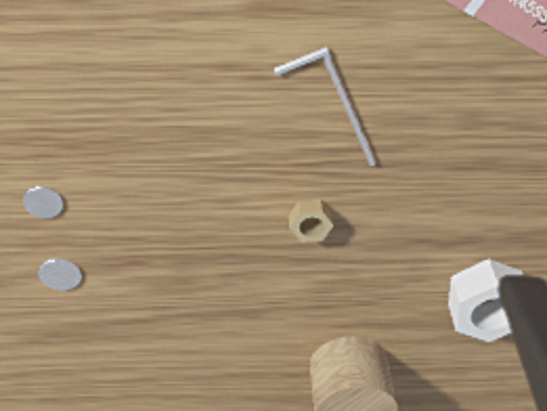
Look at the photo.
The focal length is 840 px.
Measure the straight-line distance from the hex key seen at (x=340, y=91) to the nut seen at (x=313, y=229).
Roughly 81 millimetres.
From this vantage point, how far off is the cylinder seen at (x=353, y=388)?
Roughly 465 millimetres.
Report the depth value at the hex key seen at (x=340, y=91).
Roughly 384 millimetres.
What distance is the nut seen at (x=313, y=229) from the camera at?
Roughly 433 millimetres.
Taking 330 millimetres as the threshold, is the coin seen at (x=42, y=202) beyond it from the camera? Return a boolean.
True
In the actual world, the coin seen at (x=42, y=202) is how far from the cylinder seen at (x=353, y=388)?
Roughly 196 millimetres.
